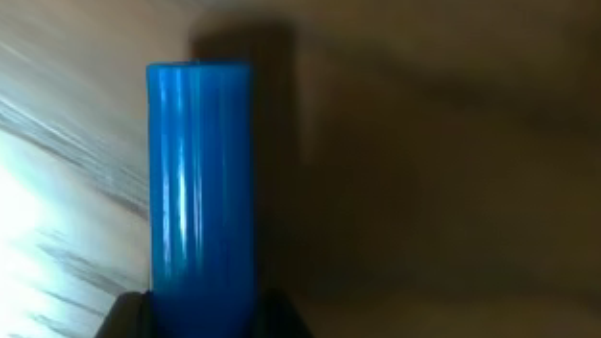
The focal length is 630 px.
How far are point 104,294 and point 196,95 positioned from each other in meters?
0.042

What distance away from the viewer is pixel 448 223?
0.104 meters

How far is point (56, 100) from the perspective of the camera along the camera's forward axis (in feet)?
0.305

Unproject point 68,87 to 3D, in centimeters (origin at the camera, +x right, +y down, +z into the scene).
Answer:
(-3.6, -1.3, 9.3)

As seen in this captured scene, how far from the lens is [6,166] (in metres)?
0.095

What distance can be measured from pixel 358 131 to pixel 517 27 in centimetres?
2.8

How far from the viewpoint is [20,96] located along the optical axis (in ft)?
0.303

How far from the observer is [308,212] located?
0.101m

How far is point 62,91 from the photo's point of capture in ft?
0.304

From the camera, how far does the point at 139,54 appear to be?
0.092m

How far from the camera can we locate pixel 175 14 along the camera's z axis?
0.300ft

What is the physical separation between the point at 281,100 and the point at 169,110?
0.068 feet

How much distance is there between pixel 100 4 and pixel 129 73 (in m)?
0.011

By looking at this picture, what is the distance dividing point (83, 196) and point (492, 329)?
7.0cm

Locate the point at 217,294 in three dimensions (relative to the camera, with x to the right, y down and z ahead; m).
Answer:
(-0.011, 0.016, 0.083)

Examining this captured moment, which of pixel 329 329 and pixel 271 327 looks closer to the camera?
pixel 271 327

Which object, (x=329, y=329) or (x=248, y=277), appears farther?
(x=329, y=329)

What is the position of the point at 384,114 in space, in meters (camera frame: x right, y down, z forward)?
(0.013, -0.009, 0.098)

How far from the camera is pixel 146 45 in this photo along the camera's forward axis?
3.63 inches

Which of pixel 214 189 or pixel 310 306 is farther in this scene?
pixel 310 306

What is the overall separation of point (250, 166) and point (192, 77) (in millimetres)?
15
